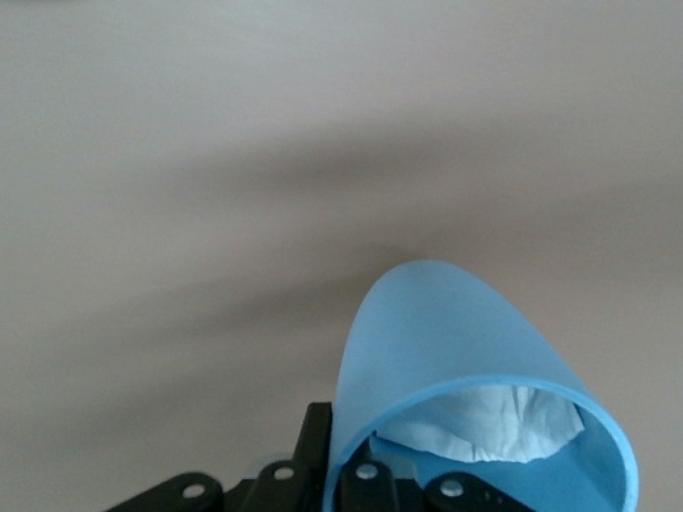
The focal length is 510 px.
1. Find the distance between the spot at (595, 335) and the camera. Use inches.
The spot at (595, 335) sits 13in from the camera.
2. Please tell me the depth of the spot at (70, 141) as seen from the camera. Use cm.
Looking through the camera, the spot at (70, 141) is about 27cm away.
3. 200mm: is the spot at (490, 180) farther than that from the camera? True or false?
True
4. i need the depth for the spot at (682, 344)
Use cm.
The spot at (682, 344) appears at a camera distance of 33cm.
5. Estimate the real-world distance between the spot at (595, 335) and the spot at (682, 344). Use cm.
The estimated distance from the spot at (682, 344) to the spot at (595, 335) is 7cm.
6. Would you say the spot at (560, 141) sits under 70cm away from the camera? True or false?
True
